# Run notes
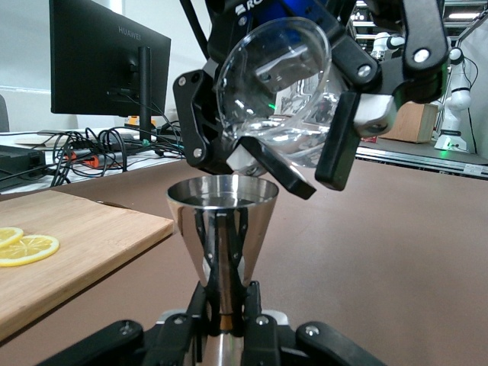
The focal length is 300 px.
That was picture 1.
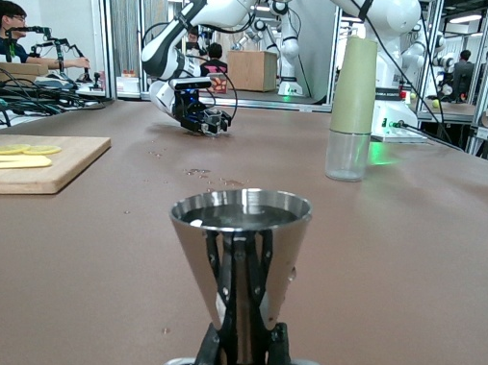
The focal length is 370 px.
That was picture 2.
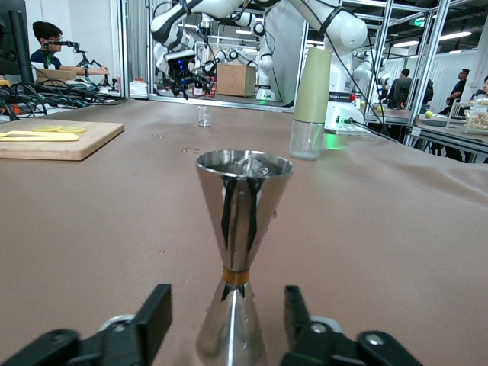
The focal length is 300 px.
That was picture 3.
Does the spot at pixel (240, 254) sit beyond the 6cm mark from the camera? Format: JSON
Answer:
{"answer": true}
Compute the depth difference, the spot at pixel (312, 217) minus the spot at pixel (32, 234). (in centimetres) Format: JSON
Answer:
{"answer_cm": 9.3}
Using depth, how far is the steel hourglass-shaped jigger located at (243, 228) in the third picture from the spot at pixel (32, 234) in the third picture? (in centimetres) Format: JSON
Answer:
{"answer_cm": 24.6}
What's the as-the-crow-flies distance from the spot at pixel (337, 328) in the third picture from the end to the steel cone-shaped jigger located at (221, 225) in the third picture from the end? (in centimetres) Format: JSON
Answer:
{"answer_cm": 21.6}
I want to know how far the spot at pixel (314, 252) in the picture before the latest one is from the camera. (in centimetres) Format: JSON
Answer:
{"answer_cm": 37.0}
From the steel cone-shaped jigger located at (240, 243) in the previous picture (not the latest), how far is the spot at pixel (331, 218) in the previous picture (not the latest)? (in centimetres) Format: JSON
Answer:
{"answer_cm": 37.8}
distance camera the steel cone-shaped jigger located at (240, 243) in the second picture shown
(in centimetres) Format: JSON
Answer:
{"answer_cm": 10.2}
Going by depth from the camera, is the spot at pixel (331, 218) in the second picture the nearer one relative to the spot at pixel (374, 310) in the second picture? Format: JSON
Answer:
{"answer": false}
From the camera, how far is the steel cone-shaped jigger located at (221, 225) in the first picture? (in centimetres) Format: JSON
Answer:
{"answer_cm": 10.2}
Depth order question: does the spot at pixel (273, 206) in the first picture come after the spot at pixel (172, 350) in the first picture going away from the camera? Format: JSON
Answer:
{"answer": true}
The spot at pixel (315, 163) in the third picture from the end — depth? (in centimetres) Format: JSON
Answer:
{"answer_cm": 16.9}
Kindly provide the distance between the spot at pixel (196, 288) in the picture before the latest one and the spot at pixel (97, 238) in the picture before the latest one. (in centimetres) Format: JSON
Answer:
{"answer_cm": 14.1}
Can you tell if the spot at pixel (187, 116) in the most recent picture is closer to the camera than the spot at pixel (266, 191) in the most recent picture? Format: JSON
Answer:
{"answer": false}
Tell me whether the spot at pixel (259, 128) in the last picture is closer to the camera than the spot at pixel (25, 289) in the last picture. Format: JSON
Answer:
{"answer": false}
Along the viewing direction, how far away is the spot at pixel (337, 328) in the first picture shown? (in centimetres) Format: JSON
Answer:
{"answer_cm": 26.2}
